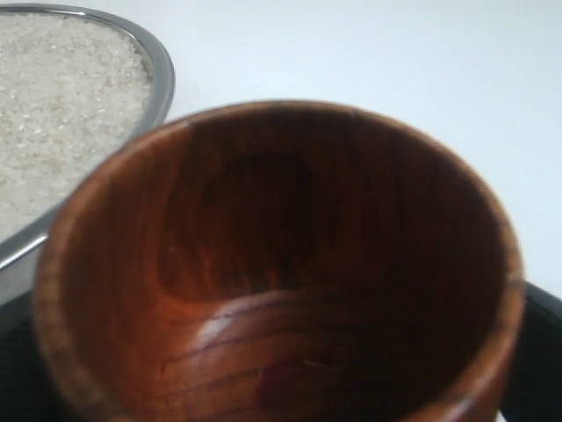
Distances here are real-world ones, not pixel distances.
point-to-point distance the spot at (560, 138)–the spot at (212, 85): 18.2 centimetres.
depth of the spot at (212, 97): 24.3 centimetres.
the spot at (560, 138) depth from viewpoint: 20.9 centimetres.
the spot at (373, 98)-to-spot at (203, 54) depth gap: 4.4 centimetres.
the spot at (212, 85) range from camera: 25.2 centimetres.
the spot at (413, 78) / the spot at (212, 97) distance: 11.7 centimetres.
camera-to-spot at (413, 78) distance: 25.4 centimetres.
